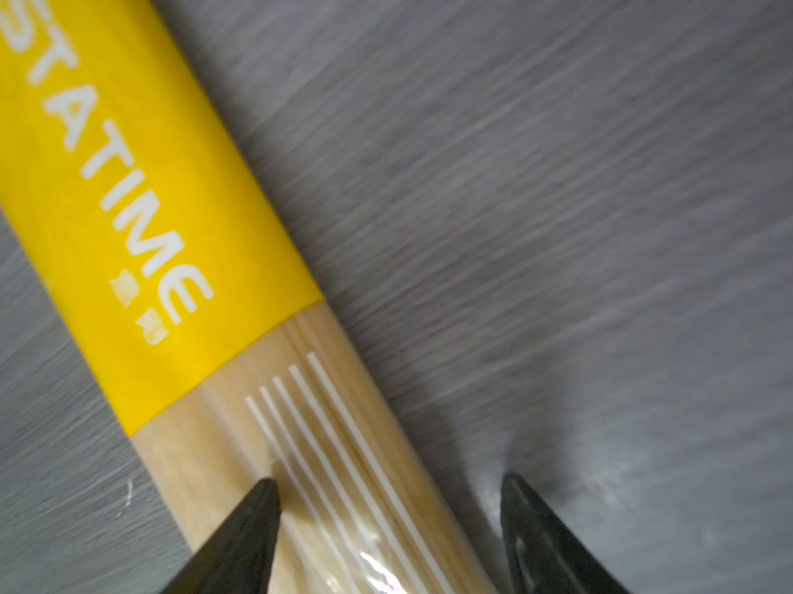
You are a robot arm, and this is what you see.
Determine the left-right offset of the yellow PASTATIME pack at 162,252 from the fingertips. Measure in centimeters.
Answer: Left 6.1 cm.
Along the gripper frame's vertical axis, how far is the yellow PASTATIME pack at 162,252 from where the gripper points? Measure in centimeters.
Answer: Up 5.8 cm.
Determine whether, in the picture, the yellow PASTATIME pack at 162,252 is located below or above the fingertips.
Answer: Above.
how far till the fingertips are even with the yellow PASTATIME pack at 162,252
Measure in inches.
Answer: 1.0 in.
